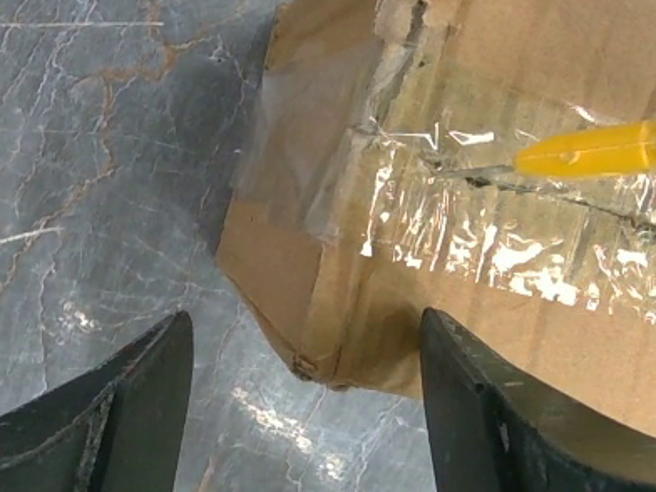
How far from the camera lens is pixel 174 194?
263 millimetres

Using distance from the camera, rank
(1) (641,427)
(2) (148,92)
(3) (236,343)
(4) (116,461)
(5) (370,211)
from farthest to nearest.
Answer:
(3) (236,343), (2) (148,92), (1) (641,427), (5) (370,211), (4) (116,461)

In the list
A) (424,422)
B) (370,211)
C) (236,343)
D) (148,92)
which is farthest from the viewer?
(424,422)

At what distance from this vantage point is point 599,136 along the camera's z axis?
10.9 centimetres

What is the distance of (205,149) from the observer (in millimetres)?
265

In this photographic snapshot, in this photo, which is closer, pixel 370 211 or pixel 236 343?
pixel 370 211

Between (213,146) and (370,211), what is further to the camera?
(213,146)

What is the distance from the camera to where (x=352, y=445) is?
296 mm

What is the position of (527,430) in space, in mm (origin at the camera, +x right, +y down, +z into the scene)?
(25, 23, 83)

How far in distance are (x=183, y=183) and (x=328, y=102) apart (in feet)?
0.39

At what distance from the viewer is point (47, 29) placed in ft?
0.80

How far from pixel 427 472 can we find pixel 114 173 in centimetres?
19.5

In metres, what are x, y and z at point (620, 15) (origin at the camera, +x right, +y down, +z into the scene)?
(0.069, -0.054, 0.155)

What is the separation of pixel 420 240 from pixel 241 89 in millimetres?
146

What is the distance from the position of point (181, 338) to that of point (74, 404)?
4.8cm

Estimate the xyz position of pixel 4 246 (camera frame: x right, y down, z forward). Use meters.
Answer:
(-0.124, 0.000, 0.247)

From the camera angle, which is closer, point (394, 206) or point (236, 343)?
point (394, 206)

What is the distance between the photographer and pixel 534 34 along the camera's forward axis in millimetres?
149

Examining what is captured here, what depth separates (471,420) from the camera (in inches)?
4.01

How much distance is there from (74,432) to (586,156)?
8.9cm

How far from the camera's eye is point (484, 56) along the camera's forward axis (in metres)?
0.14

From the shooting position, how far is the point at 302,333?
14.1 centimetres

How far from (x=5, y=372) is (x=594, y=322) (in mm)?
213
